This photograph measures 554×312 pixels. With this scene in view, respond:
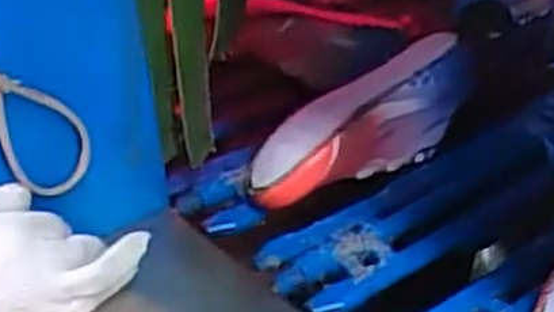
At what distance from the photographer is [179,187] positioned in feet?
2.644

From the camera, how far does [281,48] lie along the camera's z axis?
844 millimetres

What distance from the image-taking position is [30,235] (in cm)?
60.3

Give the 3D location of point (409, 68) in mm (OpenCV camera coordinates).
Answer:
(115, -76, 801)

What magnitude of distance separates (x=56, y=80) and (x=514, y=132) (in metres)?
0.399

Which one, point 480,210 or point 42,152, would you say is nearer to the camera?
point 42,152

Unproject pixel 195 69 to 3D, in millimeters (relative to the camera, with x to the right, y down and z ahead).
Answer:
(-62, -66, 725)

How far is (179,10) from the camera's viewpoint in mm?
768

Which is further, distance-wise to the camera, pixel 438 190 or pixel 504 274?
pixel 438 190

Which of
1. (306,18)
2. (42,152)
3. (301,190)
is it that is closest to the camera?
(42,152)

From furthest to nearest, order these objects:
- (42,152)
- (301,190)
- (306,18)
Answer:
1. (306,18)
2. (301,190)
3. (42,152)

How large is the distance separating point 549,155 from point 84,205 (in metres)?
0.403

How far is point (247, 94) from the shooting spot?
3.129ft

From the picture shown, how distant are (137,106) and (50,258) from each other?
0.155m

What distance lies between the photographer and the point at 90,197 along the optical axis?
729 millimetres

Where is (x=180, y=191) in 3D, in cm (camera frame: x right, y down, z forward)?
(-8.2, 3.1, 80.5)

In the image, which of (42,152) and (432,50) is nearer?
(42,152)

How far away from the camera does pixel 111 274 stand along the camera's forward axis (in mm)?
622

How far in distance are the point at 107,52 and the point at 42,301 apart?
194 mm

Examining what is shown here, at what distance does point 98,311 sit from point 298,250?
165mm

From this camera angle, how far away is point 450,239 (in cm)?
72.8

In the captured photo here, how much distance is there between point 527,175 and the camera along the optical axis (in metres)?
0.799

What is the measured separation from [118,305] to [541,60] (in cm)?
49.4
